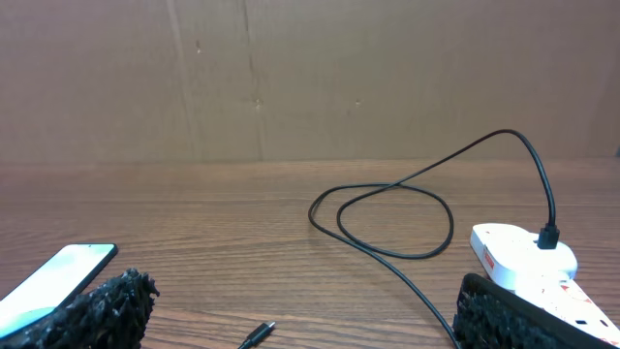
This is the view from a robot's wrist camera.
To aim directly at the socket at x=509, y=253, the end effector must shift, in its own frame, down.
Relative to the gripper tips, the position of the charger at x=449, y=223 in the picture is higher.
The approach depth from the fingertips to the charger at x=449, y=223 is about 28.2 cm.
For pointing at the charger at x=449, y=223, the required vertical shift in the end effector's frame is down.
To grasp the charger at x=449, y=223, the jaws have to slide right.
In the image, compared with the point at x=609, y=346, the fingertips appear higher.
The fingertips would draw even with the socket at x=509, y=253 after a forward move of 15.9 cm.
